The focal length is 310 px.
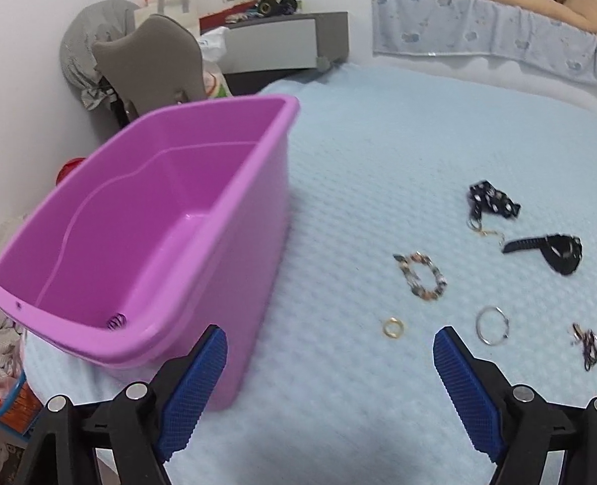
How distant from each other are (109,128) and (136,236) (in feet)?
3.955

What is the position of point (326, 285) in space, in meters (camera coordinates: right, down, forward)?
(0.034, 0.053, 0.373)

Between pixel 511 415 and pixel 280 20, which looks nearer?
pixel 511 415

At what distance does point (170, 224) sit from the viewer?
0.479 metres

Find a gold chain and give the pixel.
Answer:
[487, 232]

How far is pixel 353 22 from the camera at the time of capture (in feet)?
3.649

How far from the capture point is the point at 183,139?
0.430m

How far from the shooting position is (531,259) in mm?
355

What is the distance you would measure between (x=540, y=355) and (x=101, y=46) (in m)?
1.267

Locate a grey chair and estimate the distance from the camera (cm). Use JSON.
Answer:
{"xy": [149, 57], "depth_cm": 72.2}

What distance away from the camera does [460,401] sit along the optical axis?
0.259 ft

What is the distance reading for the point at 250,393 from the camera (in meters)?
0.283

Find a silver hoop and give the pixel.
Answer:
[493,325]

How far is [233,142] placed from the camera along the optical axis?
420mm

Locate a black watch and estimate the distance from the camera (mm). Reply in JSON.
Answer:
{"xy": [550, 251], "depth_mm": 337}

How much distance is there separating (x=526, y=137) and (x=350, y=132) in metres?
0.494

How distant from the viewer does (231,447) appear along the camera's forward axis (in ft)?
0.793

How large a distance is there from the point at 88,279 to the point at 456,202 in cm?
55.8

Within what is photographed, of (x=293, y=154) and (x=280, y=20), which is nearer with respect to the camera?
(x=293, y=154)

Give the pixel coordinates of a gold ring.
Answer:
[394, 327]

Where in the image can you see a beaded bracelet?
(422,276)

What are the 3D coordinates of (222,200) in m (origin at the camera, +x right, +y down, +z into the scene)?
(-0.051, -0.028, 0.201)

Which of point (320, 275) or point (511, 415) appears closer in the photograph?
point (511, 415)
